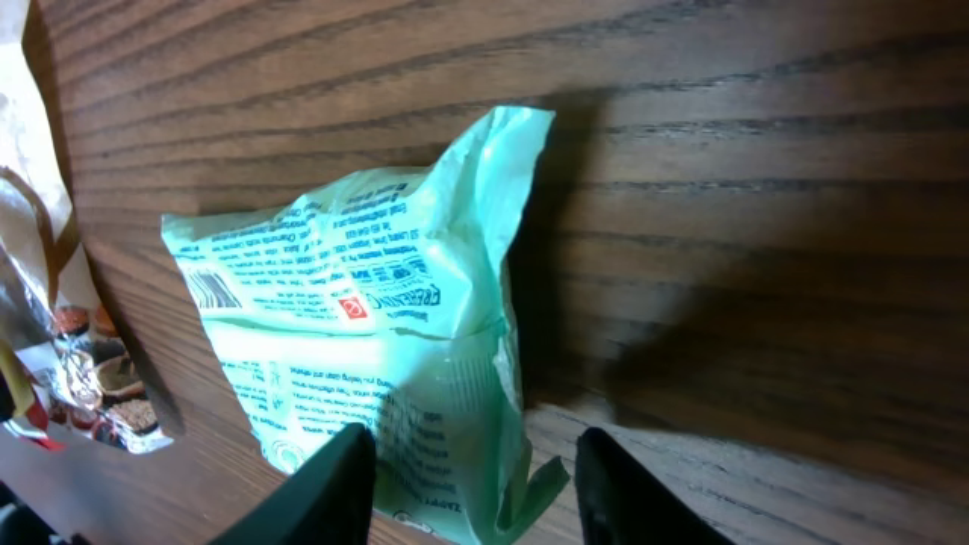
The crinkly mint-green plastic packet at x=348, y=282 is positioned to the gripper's left.
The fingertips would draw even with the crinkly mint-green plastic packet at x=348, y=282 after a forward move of 1.3 cm.
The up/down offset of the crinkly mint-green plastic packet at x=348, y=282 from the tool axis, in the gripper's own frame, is 3.0 cm up.
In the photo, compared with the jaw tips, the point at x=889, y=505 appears lower.
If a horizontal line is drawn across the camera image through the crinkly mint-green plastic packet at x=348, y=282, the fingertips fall below it.
